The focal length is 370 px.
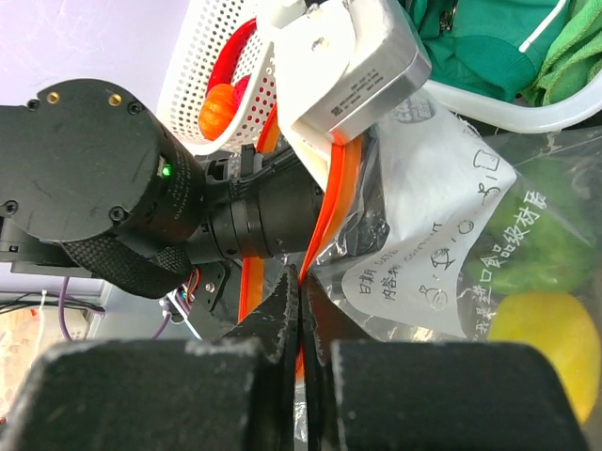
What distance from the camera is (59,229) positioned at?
0.11 m

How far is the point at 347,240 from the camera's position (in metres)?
0.15

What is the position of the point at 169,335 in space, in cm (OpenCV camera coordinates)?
(-21.6, 17.0, 58.6)

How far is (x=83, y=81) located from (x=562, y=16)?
275 millimetres

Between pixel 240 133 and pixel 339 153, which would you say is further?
pixel 240 133

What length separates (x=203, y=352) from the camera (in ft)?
0.11

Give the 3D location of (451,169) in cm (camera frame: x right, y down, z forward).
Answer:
(6.3, -2.6, 15.8)

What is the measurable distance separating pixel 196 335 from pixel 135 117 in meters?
0.48

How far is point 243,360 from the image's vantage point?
0.04 metres

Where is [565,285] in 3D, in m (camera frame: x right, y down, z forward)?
(0.161, 0.034, 0.225)

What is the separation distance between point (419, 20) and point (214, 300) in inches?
16.13

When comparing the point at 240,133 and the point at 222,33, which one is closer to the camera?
the point at 240,133

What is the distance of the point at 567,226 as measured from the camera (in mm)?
229

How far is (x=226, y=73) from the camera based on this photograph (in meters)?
0.58

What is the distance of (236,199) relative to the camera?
0.578 ft

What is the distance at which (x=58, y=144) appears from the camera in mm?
116

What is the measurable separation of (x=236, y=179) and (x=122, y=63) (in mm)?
636

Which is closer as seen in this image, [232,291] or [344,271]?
[344,271]

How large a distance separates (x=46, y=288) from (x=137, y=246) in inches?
30.35

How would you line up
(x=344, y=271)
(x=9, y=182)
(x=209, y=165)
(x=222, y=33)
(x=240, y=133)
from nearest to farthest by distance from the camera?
(x=9, y=182) → (x=344, y=271) → (x=209, y=165) → (x=240, y=133) → (x=222, y=33)

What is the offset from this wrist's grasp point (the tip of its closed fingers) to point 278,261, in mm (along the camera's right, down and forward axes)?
(-29, 19, 293)

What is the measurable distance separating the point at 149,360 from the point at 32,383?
10 millimetres

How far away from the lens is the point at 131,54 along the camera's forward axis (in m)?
0.67

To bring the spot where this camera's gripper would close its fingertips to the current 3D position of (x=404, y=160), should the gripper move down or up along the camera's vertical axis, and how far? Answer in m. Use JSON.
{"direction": "up", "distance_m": 0.049}

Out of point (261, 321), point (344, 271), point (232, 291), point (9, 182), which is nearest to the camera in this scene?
point (261, 321)

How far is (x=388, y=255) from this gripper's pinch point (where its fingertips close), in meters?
0.04

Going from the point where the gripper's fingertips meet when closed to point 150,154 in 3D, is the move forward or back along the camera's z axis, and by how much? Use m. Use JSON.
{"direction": "back", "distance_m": 0.035}
